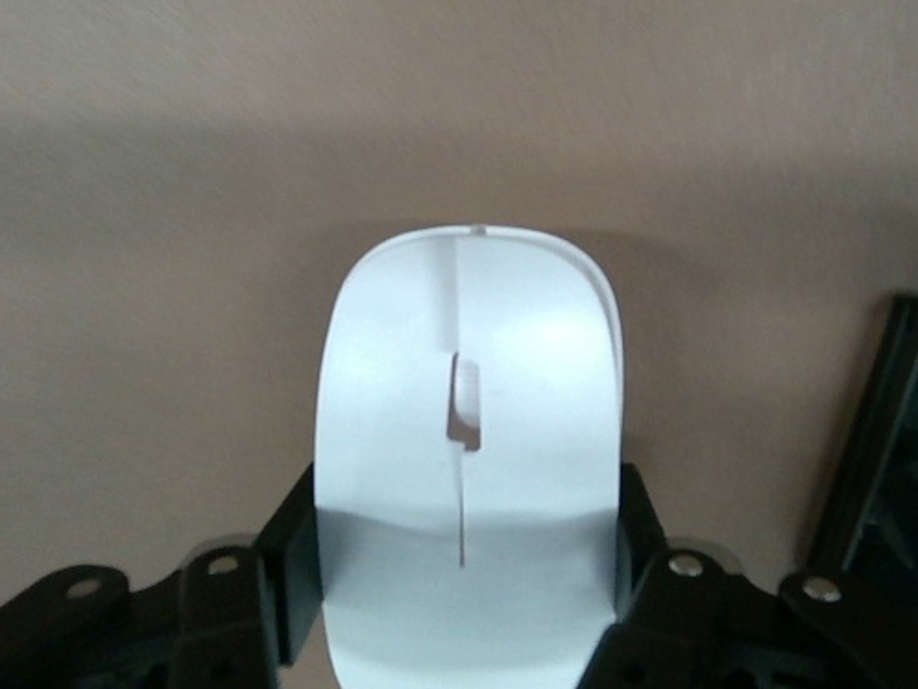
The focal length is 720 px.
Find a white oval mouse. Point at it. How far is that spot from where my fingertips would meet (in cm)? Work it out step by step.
Where the fingertips would meet: pixel (472, 524), depth ≈ 16.4 cm
White oval mouse: pixel (468, 422), depth ≈ 12.8 cm
Ahead = object depth - fingertip depth = 12.8 - 16.4 = -3.6 cm
Right of the fingertips ≈ 0.2 cm
Down from the fingertips ≈ -3.2 cm
Total distance = sqrt(ahead^2 + right^2 + down^2) = sqrt((-3.6)^2 + 0.2^2 + (-3.2)^2) = 4.8 cm
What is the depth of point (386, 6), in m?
0.156
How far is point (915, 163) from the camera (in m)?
0.157
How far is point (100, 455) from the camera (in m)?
0.177
